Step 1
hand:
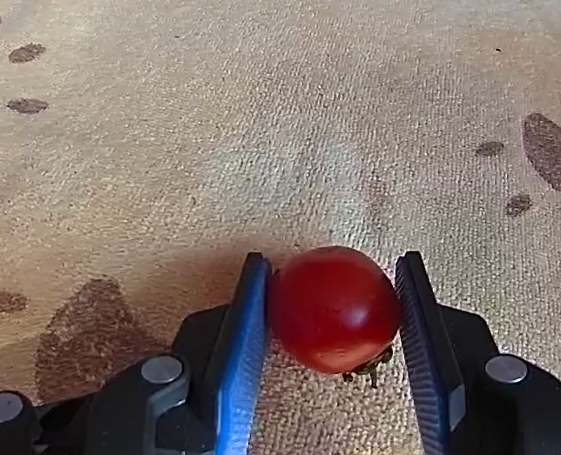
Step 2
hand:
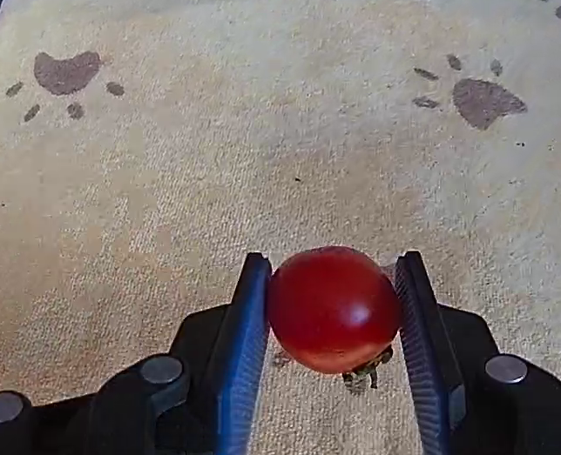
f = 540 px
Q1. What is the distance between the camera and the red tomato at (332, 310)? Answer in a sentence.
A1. Measured from the camera, the red tomato at (332, 310) is 10.9 cm away.

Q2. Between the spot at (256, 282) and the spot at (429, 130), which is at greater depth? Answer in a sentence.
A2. When the spot at (256, 282) and the spot at (429, 130) are compared by camera distance, the farther is the spot at (429, 130).

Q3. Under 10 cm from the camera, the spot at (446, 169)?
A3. no

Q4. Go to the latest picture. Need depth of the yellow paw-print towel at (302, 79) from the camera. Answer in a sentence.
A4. The yellow paw-print towel at (302, 79) has a depth from the camera of 28.2 cm.

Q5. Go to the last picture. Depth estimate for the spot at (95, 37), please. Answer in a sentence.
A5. The range from the camera to the spot at (95, 37) is 29.8 cm.

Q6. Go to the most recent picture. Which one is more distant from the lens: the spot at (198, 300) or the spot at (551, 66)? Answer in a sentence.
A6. Of the spot at (198, 300) and the spot at (551, 66), the one farther from the camera is the spot at (551, 66).

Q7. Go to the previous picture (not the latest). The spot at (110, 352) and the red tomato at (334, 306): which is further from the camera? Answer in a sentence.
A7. Comparing the spot at (110, 352) with the red tomato at (334, 306), the object at greater depth is the spot at (110, 352).

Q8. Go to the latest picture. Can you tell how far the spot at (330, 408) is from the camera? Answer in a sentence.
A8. Relative to the camera, the spot at (330, 408) sits at a depth of 17.6 cm.

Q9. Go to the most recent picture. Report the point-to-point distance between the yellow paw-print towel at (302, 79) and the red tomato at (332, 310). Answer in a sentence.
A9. Going straight from the yellow paw-print towel at (302, 79) to the red tomato at (332, 310) covers 19.9 cm.

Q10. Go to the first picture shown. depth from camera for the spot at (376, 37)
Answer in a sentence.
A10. The spot at (376, 37) sits 20.8 cm from the camera.

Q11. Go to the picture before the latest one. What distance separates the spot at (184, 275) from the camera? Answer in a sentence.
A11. The spot at (184, 275) sits 14.4 cm from the camera.

